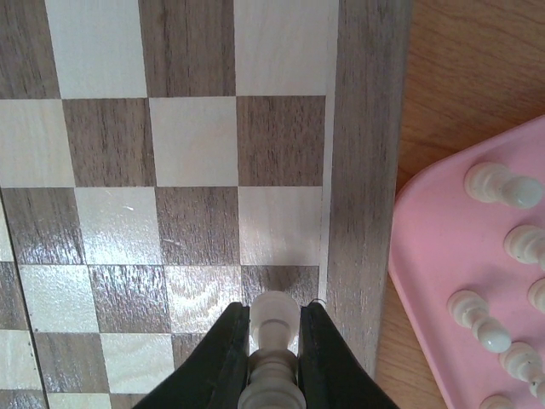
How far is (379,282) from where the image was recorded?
127 millimetres

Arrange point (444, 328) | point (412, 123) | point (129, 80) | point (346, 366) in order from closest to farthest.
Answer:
1. point (346, 366)
2. point (129, 80)
3. point (412, 123)
4. point (444, 328)

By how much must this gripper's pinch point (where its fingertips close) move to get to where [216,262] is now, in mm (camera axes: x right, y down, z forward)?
(-22, -12, 31)

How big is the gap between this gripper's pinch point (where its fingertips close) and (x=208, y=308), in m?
0.05

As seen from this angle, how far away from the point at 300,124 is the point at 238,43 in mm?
32

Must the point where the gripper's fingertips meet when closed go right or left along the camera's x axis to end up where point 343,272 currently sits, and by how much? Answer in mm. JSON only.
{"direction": "right", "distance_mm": 26}

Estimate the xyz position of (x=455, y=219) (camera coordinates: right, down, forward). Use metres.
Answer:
(0.078, 0.007, 0.142)

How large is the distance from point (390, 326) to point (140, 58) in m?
0.15

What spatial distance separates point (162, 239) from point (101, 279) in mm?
31

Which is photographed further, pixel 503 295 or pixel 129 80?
pixel 503 295

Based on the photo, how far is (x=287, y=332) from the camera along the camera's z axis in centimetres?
8.9

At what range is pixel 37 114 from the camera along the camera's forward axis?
0.11 metres

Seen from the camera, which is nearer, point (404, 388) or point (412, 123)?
point (412, 123)

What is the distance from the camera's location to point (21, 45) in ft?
0.35

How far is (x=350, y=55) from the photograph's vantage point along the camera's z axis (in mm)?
106

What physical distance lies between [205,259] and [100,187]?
4.6cm

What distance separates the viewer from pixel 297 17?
4.09 inches

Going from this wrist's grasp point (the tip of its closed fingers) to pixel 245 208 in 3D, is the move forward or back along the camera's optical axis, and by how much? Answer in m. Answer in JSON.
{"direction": "forward", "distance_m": 0.025}

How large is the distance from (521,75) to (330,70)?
0.08 meters

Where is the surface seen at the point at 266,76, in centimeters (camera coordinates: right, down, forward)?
(-0.2, -4.2, 10.9)

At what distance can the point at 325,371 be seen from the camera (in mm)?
58

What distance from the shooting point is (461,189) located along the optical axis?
0.456 feet

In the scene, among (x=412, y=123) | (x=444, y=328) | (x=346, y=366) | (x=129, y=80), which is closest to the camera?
(x=346, y=366)

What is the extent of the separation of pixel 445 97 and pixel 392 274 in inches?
2.93

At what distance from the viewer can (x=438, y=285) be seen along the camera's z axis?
15.0 centimetres

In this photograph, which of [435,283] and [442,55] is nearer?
[442,55]

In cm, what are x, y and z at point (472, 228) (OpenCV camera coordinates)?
(8.6, 1.1, 14.3)
